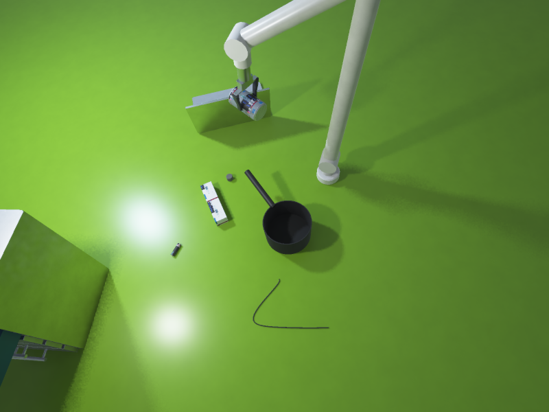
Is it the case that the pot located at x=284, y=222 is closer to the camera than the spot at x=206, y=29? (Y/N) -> Y
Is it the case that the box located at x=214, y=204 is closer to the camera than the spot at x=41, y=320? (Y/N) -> N
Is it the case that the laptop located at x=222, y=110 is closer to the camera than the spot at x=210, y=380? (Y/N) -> N
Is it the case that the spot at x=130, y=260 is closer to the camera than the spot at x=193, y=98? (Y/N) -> Y
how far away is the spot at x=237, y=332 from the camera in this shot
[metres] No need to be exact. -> roughly 1.1 m
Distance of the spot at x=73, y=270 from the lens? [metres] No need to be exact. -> roughly 1.1 m
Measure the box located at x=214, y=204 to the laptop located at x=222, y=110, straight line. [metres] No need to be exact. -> roughly 0.4 m
